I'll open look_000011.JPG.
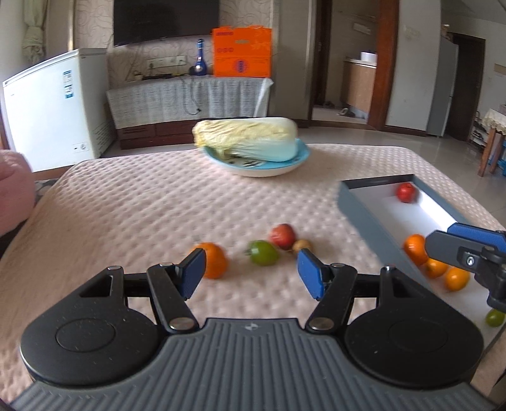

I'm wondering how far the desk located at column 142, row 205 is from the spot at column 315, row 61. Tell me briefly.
Just about 7.0 feet.

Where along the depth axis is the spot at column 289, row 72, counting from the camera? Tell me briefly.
6.2 feet or so.

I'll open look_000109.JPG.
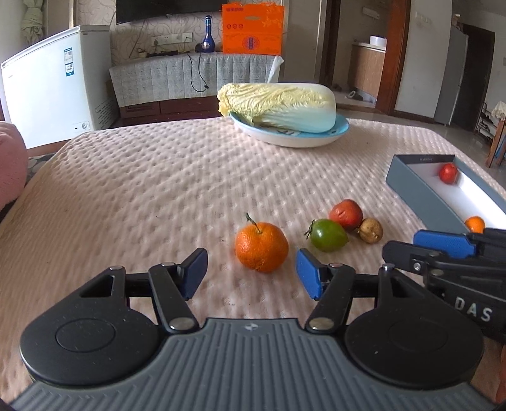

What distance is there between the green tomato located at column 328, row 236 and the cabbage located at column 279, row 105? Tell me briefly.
Approximately 0.8 feet.

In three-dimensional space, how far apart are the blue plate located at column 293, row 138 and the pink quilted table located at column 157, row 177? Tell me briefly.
0.6 feet

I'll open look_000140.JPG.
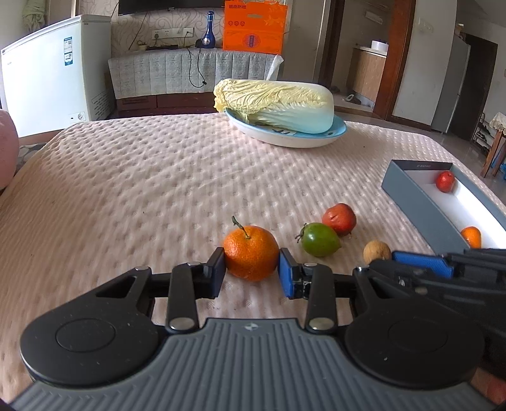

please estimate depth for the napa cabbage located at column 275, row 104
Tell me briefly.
It's roughly 1.1 feet from the lens.

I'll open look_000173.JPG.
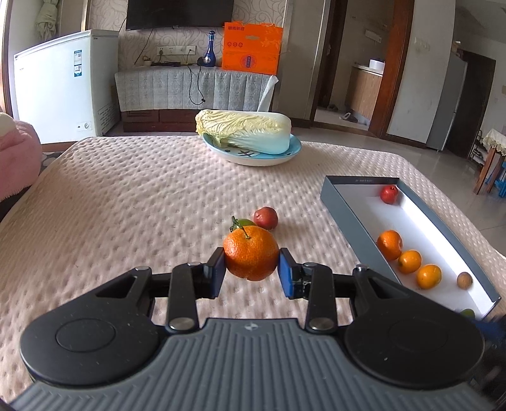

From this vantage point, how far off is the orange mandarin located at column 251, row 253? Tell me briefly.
0.4 feet.

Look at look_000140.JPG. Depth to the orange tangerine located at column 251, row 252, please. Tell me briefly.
Close to 0.5 feet.

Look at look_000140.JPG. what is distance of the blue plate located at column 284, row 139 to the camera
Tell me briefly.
It's roughly 1.0 feet from the lens.

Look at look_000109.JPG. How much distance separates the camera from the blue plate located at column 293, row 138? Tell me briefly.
Somewhere near 1.0 feet.

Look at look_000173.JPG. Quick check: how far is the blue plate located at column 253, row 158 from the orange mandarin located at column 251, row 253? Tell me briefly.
Roughly 0.9 feet in a straight line.

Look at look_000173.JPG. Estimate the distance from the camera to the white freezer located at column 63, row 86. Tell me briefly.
I'd estimate 3.7 feet.

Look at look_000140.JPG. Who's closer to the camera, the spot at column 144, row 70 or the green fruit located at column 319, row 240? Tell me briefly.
Going with the green fruit located at column 319, row 240.

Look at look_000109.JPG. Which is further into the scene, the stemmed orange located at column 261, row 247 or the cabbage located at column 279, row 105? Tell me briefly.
My answer is the cabbage.

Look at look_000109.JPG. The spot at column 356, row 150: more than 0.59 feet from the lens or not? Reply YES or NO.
YES.

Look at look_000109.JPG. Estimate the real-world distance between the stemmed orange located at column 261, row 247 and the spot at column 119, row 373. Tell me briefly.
I'd say 0.4 feet.

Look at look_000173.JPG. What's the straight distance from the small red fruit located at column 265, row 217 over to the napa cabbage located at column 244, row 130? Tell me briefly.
0.7 feet or so.

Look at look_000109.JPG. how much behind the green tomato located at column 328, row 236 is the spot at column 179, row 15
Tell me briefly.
About 4.0 feet further away.

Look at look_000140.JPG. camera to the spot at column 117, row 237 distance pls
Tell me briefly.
0.6 feet, roughly.

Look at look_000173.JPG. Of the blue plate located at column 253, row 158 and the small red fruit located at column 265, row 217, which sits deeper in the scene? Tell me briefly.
Looks like the blue plate.

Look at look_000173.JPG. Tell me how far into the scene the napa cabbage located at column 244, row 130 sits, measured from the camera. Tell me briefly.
Roughly 1.4 feet.

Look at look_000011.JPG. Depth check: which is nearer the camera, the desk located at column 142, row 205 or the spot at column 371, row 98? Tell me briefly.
Looks like the desk located at column 142, row 205.

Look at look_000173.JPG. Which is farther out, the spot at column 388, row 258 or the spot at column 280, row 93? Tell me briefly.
The spot at column 280, row 93 is the farther one.

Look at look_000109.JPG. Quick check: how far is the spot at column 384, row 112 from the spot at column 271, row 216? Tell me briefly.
Approximately 9.1 feet.

